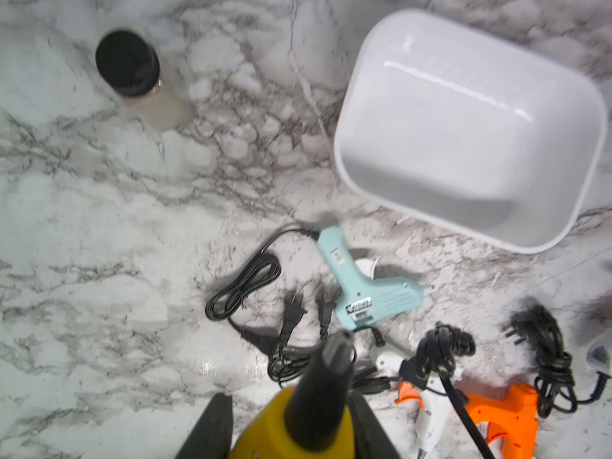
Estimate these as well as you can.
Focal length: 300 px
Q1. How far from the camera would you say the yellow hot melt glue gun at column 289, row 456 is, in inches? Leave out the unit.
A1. 2.5

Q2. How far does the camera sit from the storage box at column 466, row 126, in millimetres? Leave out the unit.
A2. 357

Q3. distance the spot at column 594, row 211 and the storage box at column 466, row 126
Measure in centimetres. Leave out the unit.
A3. 18.2

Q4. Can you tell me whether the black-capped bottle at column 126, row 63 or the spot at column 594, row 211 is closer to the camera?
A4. black-capped bottle at column 126, row 63

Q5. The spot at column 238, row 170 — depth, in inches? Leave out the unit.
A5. 13.0

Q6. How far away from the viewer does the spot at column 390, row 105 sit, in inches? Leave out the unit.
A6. 13.6

